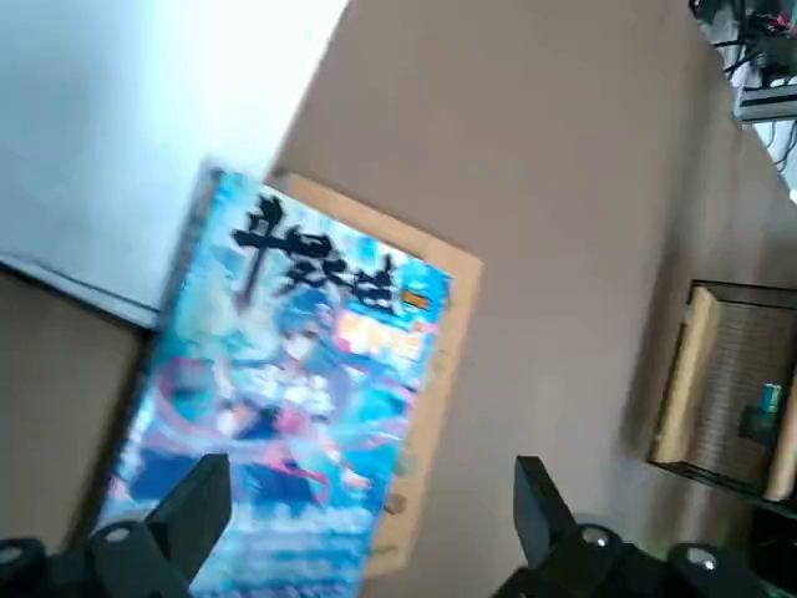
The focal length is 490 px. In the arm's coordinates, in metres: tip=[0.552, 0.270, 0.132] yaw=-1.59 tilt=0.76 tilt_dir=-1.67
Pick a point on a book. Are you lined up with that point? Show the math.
Book: at (279, 405)
Spot straight below the gripper: (248, 389)
Offset right in the picture ~ 0.015 m
Offset up in the picture ~ -0.012 m
Picture right, in the arm's axes = (cos(yaw), sin(yaw)) = (cos(-1.59), sin(-1.59)) = (-0.019, -1.000)
Picture up, in the arm's axes = (-sin(yaw), cos(yaw)) = (1.000, -0.019)
Move = offset right * picture right + offset up * picture up = 0.015 * (-0.019, -1.000) + (-0.012) * (1.000, -0.019) = (-0.012, -0.015) m
Target = tip + move = (0.552, 0.270) + (-0.012, -0.015) = (0.540, 0.255) m
Length of the move = sqrt((-0.012)**2 + (-0.015)**2) = 0.019 m
Lined up (within 0.02 m)? 0.019 < 0.02, so yes
